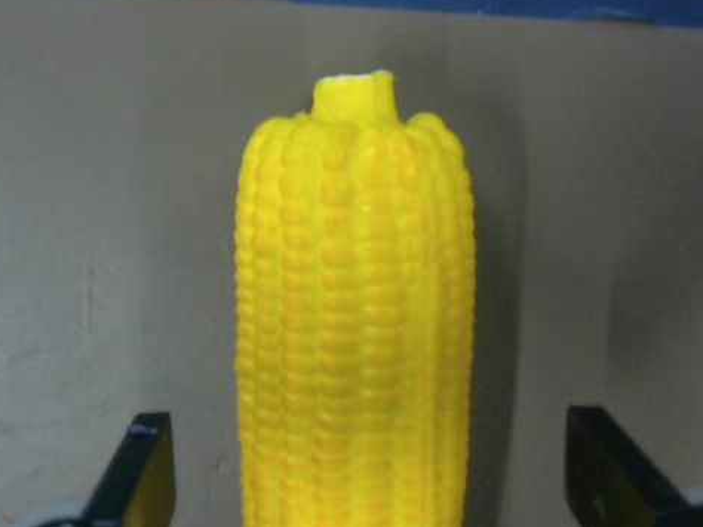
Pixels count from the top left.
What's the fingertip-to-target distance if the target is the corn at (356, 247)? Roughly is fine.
Roughly 0.06 m.
